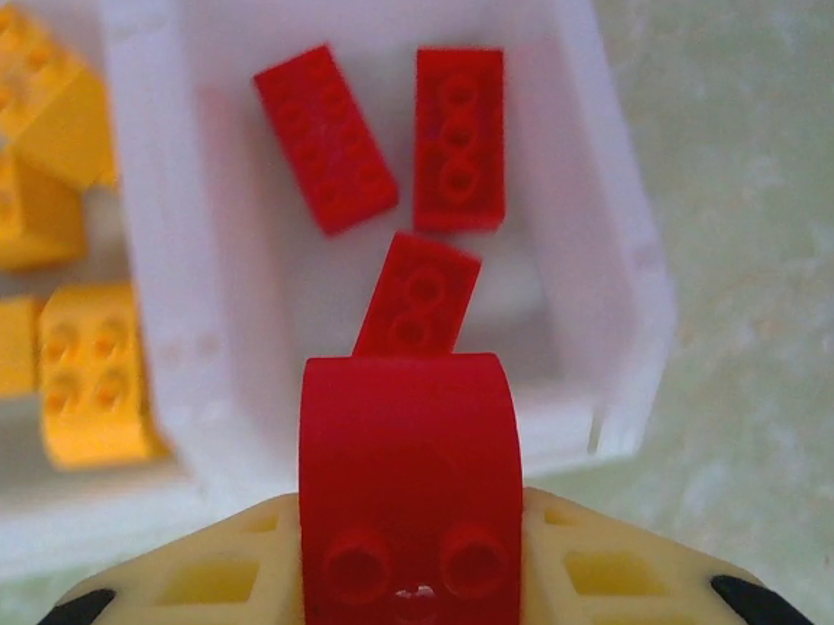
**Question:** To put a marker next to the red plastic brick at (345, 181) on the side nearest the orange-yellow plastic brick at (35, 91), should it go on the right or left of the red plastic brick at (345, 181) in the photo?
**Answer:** left

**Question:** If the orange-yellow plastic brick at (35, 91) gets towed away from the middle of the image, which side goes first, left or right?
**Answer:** left

